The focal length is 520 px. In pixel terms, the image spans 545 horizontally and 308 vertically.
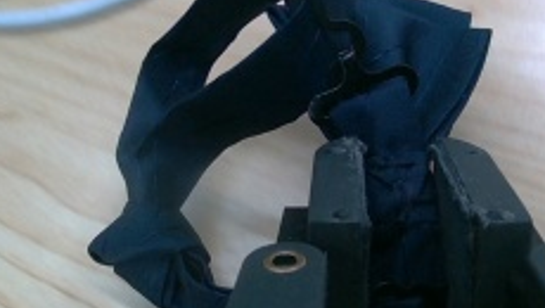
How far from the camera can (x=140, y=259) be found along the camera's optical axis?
110mm

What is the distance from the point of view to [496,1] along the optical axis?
167 mm

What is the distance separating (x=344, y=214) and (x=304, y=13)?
2.13 inches

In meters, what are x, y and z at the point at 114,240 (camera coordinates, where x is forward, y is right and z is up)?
(0.115, -0.032, -0.018)

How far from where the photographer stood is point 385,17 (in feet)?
0.40

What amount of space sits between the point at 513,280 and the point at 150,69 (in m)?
0.10

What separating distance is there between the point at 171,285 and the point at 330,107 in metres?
0.05

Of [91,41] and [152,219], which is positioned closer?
[152,219]

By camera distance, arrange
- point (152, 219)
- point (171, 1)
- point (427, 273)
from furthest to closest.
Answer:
1. point (171, 1)
2. point (152, 219)
3. point (427, 273)

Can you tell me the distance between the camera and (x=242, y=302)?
0.211 ft

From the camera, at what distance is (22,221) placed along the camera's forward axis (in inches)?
6.00

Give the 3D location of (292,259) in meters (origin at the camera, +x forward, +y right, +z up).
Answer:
(0.073, 0.003, -0.015)

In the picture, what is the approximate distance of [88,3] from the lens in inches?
7.66

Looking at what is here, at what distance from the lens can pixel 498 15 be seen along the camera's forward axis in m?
0.16

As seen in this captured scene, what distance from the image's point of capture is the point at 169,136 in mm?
127

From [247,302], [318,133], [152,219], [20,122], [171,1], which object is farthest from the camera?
[171,1]

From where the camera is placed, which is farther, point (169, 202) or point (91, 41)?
point (91, 41)

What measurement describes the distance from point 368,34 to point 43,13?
12.8cm

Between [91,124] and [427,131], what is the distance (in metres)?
0.10

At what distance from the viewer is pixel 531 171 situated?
0.426ft

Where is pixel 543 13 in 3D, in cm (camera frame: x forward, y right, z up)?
(16.1, 9.1, 4.8)

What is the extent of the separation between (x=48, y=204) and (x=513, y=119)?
0.13 m

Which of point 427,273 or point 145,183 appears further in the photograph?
point 145,183
